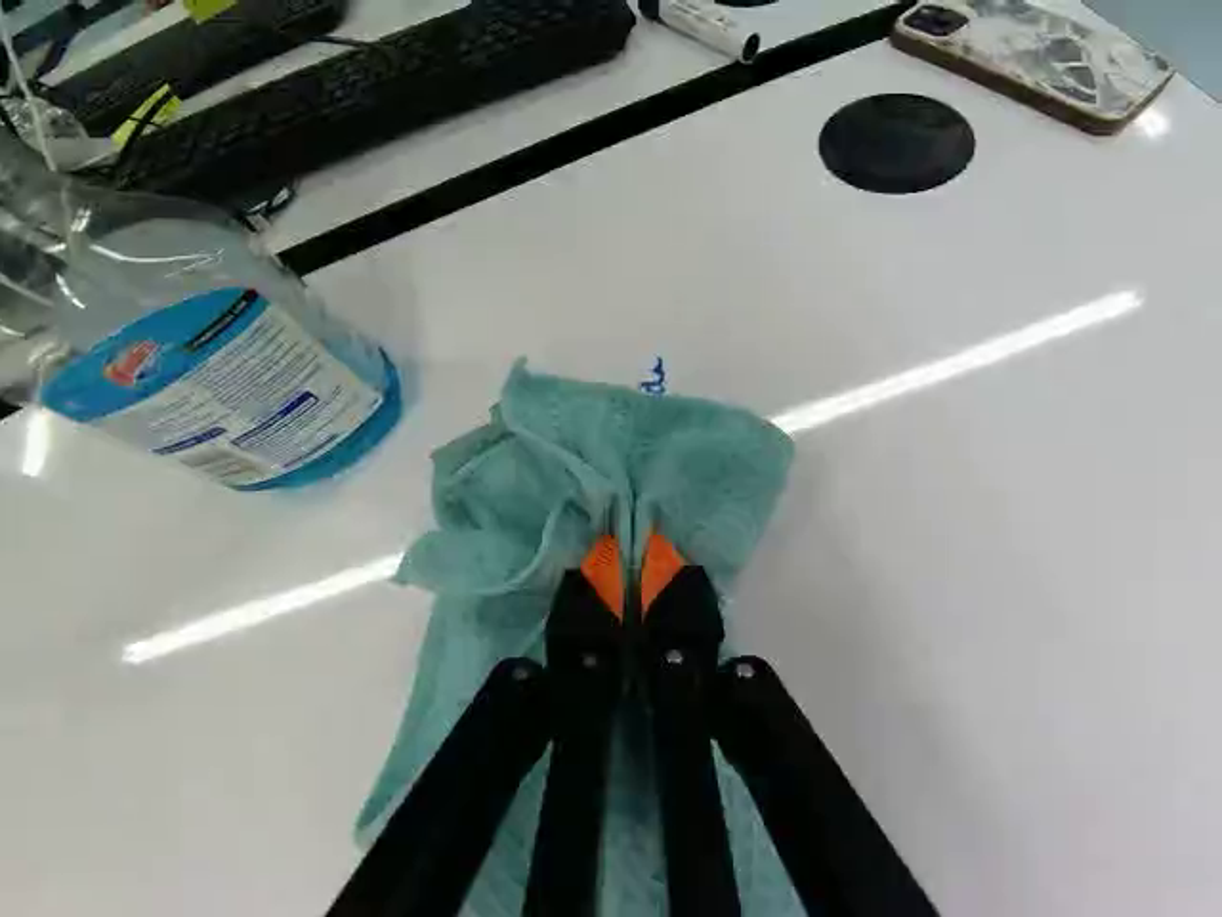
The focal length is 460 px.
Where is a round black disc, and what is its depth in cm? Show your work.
Position in the image: (898, 142)
Endpoints: (820, 144), (974, 144)
Size in pixels = 974 - 820 = 154 px
True size: about 9.1 cm
Distance = focal length * true size / size in pixels = 460 * 9.1 / 154 = 27.2 cm
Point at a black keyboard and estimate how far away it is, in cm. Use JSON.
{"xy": [489, 48], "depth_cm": 33.3}
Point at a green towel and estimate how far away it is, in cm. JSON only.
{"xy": [711, 467], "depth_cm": 17.3}
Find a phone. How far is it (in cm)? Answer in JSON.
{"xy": [1083, 75], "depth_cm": 26.2}
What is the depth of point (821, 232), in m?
0.269
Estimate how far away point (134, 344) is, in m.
0.163
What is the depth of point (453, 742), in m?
0.104
